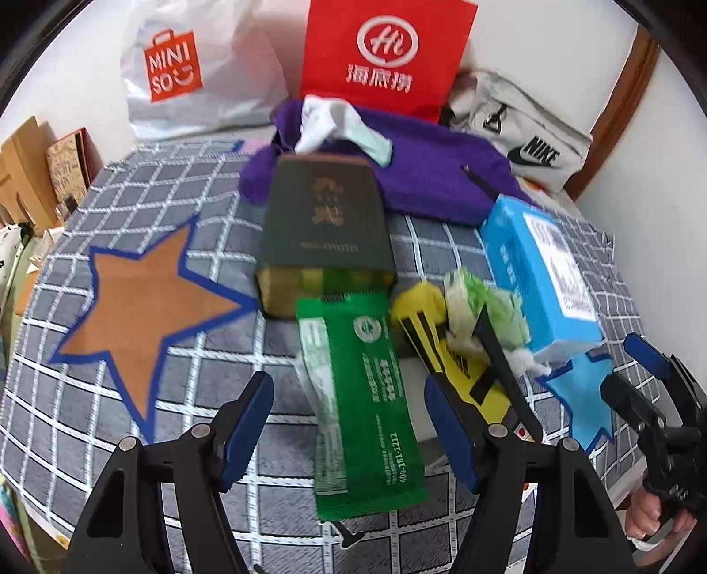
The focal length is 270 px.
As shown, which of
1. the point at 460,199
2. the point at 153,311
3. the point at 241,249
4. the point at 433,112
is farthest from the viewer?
the point at 433,112

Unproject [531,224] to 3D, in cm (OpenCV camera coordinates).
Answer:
(17.6, -7.9, 21.0)

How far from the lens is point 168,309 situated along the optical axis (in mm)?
169

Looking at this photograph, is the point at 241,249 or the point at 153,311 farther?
the point at 241,249

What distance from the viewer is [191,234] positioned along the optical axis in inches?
8.04

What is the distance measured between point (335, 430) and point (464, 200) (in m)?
0.240

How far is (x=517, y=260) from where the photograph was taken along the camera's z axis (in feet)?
0.674

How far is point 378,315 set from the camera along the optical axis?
0.509 ft

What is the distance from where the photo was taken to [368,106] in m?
0.332

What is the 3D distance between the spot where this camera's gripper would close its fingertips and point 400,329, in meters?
0.045

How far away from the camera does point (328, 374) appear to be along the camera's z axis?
13.5cm

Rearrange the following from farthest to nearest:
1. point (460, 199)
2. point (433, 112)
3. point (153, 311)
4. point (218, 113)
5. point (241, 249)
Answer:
point (433, 112)
point (218, 113)
point (460, 199)
point (241, 249)
point (153, 311)

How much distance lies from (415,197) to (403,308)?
13.9cm

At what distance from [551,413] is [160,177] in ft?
1.570

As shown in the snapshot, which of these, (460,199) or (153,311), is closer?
(153,311)

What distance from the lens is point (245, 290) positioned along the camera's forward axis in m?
0.186

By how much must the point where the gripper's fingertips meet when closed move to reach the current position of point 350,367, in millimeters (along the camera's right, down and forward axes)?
(1, -4, 8)

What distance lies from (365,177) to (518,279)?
0.509ft

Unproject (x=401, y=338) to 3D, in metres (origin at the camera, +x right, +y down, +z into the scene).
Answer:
(0.030, 0.019, 0.155)

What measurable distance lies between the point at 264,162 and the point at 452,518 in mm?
321

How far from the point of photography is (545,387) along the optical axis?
0.192m

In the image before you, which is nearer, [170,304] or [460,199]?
[170,304]

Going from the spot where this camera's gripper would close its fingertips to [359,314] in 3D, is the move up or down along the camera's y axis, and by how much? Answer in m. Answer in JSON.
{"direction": "up", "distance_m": 0.031}

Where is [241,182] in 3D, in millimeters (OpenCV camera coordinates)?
(-98, -114, 216)

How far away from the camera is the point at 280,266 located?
0.134m

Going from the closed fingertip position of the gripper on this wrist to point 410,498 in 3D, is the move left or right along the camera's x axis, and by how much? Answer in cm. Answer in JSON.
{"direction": "right", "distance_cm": 3.0}

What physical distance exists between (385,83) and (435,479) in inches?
18.39
